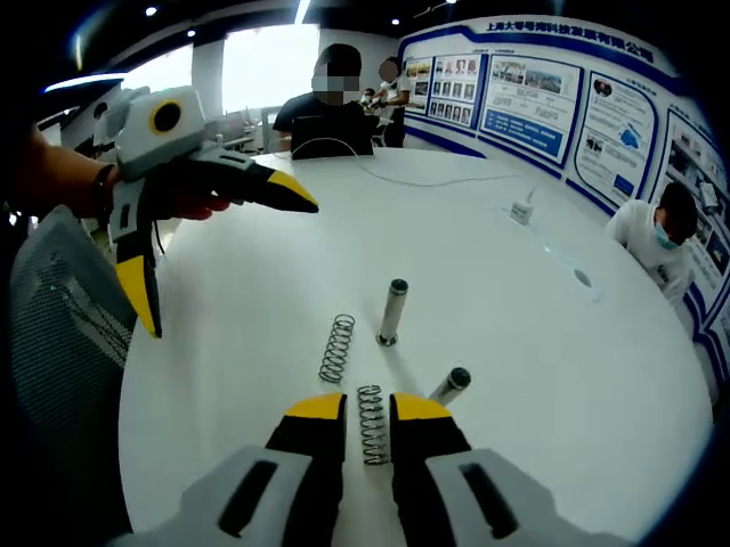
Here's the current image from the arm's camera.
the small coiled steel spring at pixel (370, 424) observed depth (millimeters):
133
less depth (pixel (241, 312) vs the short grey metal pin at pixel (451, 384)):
short grey metal pin at pixel (451, 384)
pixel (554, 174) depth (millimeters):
1548
